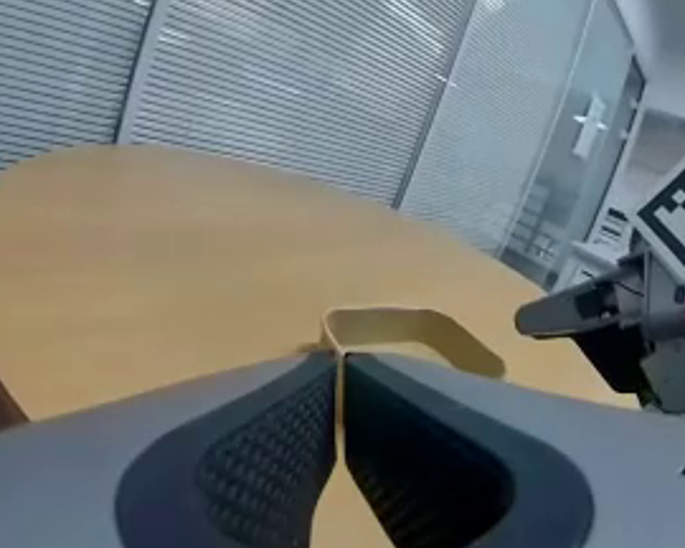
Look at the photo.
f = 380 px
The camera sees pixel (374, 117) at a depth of 134 cm.
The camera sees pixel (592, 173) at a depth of 308 cm.
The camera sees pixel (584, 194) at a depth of 317 cm.
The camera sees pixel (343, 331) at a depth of 37 cm.
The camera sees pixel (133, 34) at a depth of 75 cm.
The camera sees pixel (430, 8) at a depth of 121 cm.
